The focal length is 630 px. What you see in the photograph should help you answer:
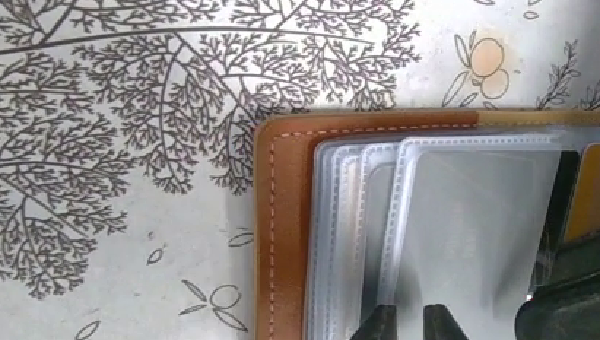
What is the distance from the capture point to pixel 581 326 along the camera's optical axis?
146 mm

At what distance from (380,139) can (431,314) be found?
41 mm

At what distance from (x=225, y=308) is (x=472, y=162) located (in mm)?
69

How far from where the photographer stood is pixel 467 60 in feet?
0.503

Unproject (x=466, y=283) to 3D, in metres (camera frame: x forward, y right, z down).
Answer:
(0.162, 0.045, 0.030)

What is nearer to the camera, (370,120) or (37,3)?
(37,3)

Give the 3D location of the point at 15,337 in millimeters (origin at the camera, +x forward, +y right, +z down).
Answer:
(138, -57, 35)

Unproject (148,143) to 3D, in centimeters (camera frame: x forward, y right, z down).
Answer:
(13.4, -2.9, -0.5)

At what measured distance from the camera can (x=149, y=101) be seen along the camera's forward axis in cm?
13.2

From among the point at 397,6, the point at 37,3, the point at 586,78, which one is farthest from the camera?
the point at 586,78

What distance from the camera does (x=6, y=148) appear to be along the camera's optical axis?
127mm

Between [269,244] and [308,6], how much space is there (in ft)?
0.174

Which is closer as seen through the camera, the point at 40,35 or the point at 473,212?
the point at 40,35

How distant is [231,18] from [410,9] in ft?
0.133

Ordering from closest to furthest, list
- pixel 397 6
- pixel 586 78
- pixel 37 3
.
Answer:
pixel 37 3
pixel 397 6
pixel 586 78

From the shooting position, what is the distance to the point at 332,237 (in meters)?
0.147

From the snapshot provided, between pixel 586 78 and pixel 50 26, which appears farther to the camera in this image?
pixel 586 78

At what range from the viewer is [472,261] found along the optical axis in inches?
6.30

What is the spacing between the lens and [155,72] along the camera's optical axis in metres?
0.131

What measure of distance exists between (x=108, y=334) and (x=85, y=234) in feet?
0.080

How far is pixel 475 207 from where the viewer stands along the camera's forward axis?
0.509 ft

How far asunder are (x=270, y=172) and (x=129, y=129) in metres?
0.029

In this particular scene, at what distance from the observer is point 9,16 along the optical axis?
12.1cm
